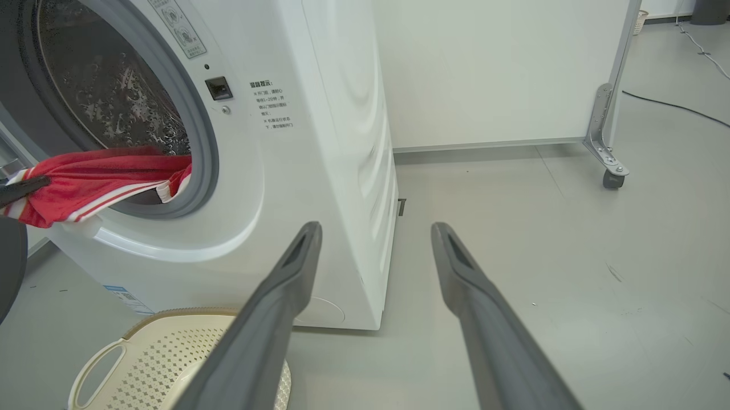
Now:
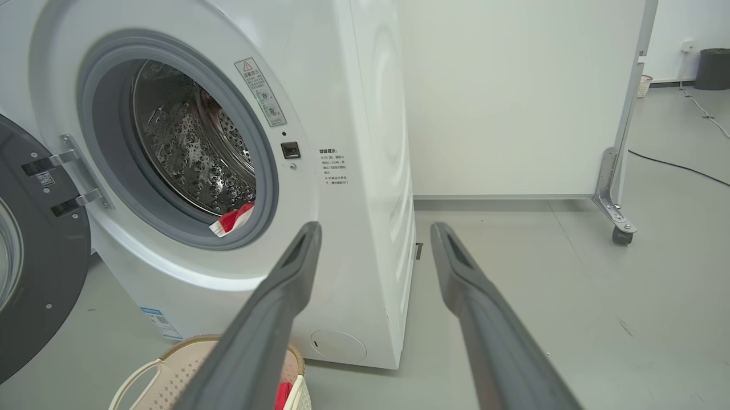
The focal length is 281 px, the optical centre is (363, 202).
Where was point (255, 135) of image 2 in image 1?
[172, 72]
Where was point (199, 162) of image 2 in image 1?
[144, 121]
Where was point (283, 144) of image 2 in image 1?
[208, 81]
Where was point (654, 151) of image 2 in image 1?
[648, 91]
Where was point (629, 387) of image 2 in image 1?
[618, 335]
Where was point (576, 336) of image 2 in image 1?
[564, 285]
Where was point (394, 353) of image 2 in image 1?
[374, 316]
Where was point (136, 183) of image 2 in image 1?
[61, 149]
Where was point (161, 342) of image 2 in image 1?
[131, 317]
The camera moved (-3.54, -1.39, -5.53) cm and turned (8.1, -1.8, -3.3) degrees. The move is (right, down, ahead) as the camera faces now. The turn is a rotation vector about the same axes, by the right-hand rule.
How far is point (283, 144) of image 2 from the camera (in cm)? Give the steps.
Match in image 1: (208, 81)
Lens distortion: small
Corrected for the turn = (208, 81) rotated by (-8.1, 1.8, 3.3) degrees = (232, 119)
Parallax in x = 232 - 283 = -51 px
Pixels from centre = 232 - 363 = -131 px
Depth = (focal length * move right - pixels from centre * move ahead) / parallax = (281 * (-3.54) - (-131) * (-5.53)) / (-51) = (-994.74 - 724.43) / (-51) = -1719.17 / (-51) = 33.7 cm
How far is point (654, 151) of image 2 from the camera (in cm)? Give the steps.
Match in image 1: (648, 91)
Lens distortion: too large to triangulate
Depth: about 118.7 cm
